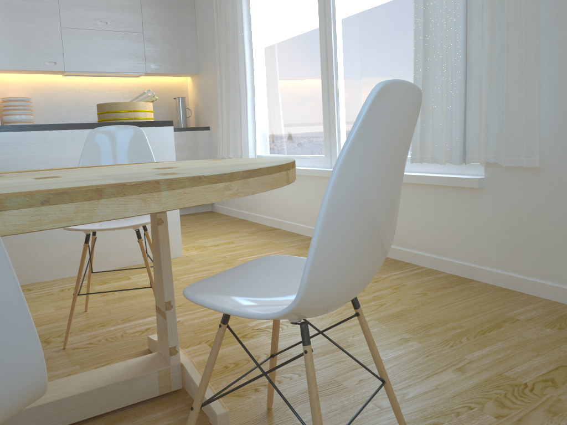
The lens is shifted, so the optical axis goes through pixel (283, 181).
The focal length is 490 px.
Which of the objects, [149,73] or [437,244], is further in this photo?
[149,73]

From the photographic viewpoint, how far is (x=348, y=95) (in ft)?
11.4

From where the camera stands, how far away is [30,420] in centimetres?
135

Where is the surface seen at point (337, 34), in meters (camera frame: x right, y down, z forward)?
(0.39, -1.06, 3.51)

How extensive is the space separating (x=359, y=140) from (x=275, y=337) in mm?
715

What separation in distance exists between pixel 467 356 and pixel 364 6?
2348mm

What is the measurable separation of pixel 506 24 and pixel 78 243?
2.69 m

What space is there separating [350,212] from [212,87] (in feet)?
15.0

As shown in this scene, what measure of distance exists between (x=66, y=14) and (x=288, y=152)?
8.62 ft

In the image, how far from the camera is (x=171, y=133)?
335 cm

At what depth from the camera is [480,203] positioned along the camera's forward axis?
98.9 inches

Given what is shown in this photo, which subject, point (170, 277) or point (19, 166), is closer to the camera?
point (170, 277)

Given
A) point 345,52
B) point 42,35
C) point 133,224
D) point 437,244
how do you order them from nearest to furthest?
point 133,224, point 437,244, point 345,52, point 42,35

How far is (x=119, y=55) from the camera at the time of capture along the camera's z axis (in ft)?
16.6

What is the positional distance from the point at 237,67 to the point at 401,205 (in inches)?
88.0

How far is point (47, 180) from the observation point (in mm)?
1223

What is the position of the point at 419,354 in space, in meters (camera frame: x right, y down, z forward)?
(0.49, 0.62, 1.76)

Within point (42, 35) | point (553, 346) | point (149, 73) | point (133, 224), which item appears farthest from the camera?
point (149, 73)

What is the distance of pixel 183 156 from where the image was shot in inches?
208

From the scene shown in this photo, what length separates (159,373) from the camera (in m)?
1.54

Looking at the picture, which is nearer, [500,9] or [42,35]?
[500,9]

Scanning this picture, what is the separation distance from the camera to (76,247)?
3.07 m

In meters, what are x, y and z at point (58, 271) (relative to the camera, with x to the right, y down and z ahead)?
(-1.39, 0.56, 3.03)
